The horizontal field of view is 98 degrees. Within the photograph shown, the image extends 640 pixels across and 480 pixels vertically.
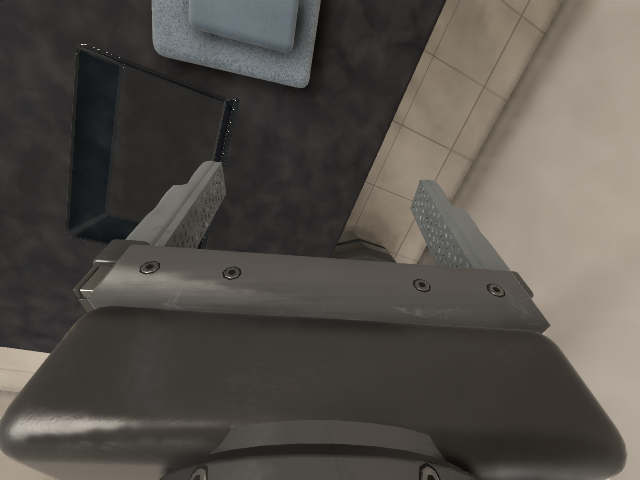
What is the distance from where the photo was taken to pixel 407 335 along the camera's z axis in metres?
0.061

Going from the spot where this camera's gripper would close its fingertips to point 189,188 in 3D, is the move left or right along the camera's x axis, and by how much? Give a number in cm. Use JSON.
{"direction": "left", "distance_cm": 6.0}

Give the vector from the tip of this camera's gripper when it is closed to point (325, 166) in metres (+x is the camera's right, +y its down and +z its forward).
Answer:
(0.010, -0.114, 0.385)

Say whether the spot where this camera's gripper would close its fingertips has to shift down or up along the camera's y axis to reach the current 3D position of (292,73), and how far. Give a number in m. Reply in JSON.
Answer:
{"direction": "up", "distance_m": 0.240}

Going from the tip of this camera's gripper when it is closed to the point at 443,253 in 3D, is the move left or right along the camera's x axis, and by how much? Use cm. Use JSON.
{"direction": "right", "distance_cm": 5.5}

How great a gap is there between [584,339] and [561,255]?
26.9cm

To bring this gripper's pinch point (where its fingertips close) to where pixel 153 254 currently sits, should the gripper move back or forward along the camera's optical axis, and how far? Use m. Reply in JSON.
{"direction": "back", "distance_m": 0.087}

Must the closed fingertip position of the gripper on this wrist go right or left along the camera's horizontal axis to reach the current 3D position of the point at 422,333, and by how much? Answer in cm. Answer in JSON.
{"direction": "right", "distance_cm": 2.2}

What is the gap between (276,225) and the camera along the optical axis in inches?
22.55

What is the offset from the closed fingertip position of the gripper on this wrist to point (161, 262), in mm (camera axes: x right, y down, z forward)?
(-42, 37, -89)

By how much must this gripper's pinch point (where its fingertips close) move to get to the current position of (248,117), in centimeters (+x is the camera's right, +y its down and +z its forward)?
(-12.7, -18.6, 32.8)

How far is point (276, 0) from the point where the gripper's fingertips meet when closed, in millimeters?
392

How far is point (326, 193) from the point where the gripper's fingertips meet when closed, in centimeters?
41.1

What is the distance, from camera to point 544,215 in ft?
3.319

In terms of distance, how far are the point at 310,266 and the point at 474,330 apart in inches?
1.68

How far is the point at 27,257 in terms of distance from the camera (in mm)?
509

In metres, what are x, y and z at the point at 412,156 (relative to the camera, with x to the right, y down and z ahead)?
(0.453, -0.408, 1.350)

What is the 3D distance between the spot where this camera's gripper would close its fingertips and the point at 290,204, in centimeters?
40.7

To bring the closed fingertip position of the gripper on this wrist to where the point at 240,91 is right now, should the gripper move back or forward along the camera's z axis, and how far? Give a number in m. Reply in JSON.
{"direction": "forward", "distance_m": 0.311}

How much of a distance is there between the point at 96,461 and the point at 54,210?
2.056ft
